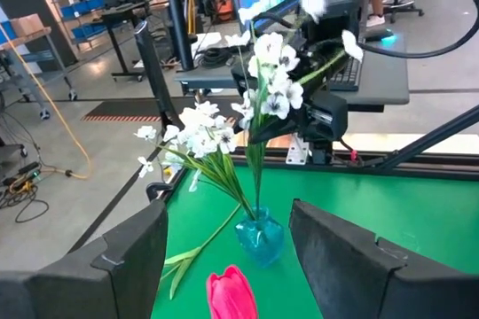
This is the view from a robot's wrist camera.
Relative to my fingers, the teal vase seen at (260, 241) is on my right.
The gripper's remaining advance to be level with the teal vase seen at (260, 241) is 32.6 centimetres.
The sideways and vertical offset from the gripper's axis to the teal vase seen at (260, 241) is 8.5 centimetres to the right and 24.5 centimetres down.
